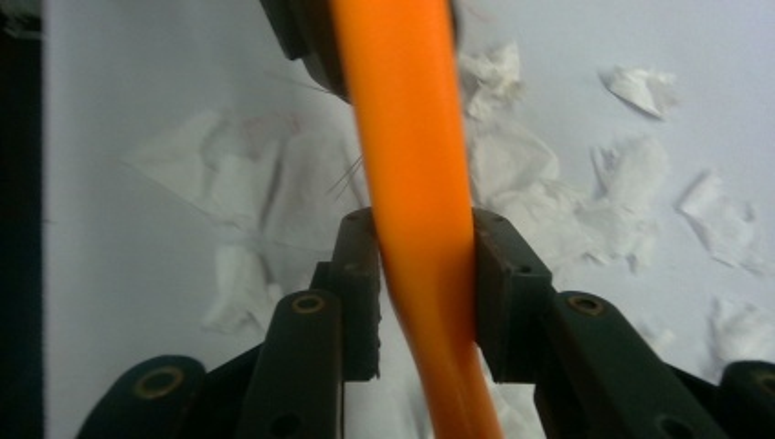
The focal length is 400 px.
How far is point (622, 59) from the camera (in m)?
0.24
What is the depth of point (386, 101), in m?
0.08
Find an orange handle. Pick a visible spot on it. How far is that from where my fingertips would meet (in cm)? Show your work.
Where the fingertips would meet: pixel (418, 242), depth ~ 11.2 cm
Orange handle: pixel (393, 33), depth ~ 7.5 cm
Ahead = object depth - fingertip depth = 7.5 - 11.2 = -3.7 cm
Right of the fingertips ~ -0.8 cm
Down from the fingertips ~ -4.1 cm
Distance = sqrt(ahead**2 + right**2 + down**2) = sqrt((-3.7)**2 + (-0.8)**2 + (-4.1)**2) = 5.6 cm
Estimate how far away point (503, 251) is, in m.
0.08
